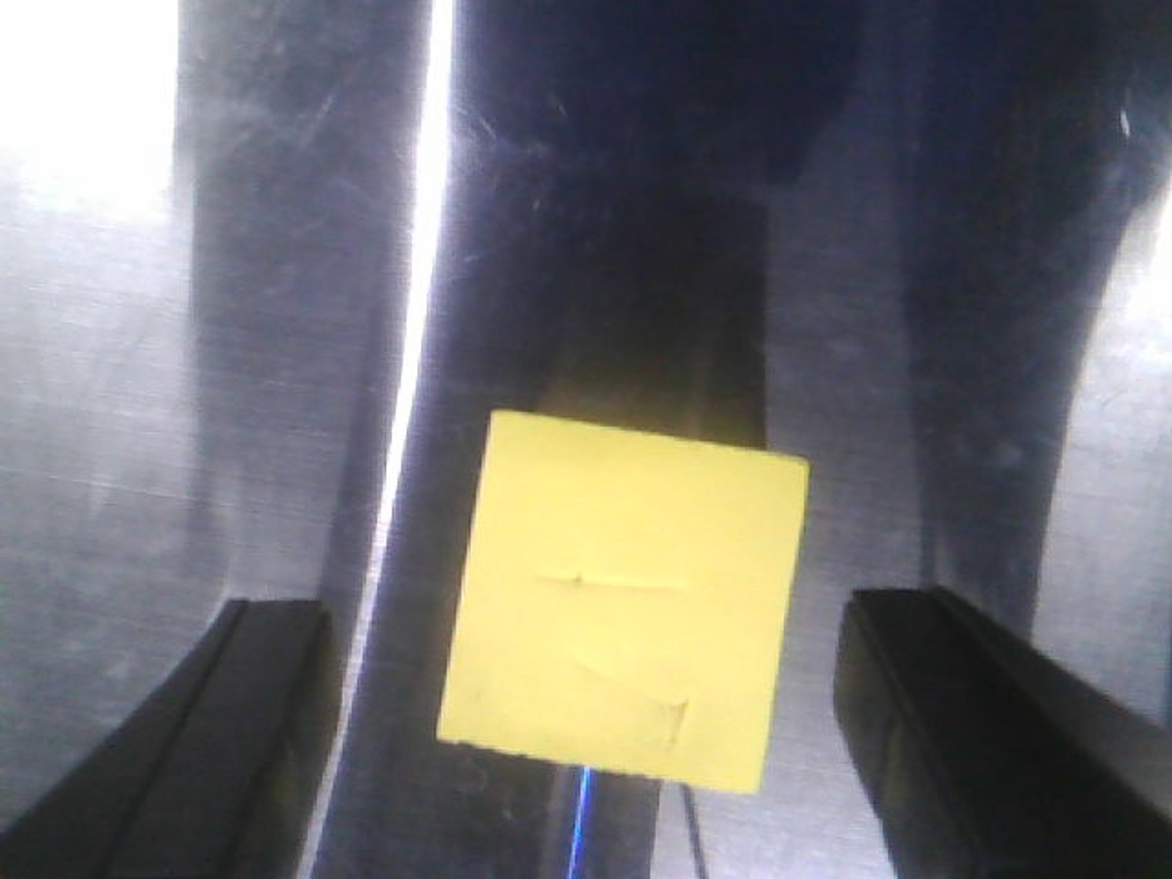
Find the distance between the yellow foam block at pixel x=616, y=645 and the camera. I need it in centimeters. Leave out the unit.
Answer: 16.1
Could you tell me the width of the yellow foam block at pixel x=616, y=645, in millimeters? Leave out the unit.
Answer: 57
